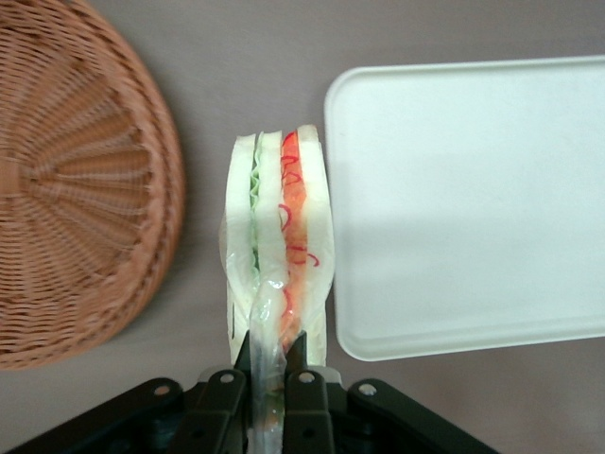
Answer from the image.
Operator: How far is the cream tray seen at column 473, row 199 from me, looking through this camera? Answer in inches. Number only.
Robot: 13.4
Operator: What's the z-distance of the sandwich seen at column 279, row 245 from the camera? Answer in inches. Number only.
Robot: 6.1
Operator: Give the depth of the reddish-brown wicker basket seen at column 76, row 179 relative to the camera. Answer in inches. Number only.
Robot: 11.6
